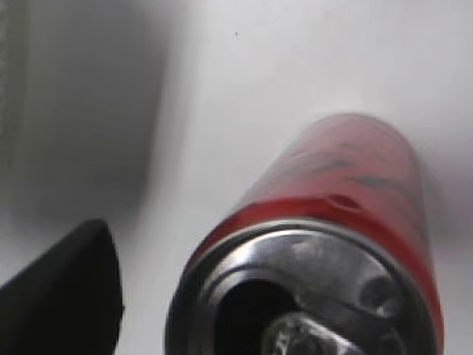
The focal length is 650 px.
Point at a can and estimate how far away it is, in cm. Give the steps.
Pixel: (305, 329)
Edge pixels: (168, 321), (434, 280)
Apparent size = √((434 - 168)² + (321 - 280)²) = 269 px
Physical size ≈ 5.3 cm
Depth = focal length · physical size / apparent size = 650 · 5.3 / 269 = 12.8 cm
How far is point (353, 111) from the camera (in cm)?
25.5
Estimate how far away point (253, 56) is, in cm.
25.7
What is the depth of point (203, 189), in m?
0.268
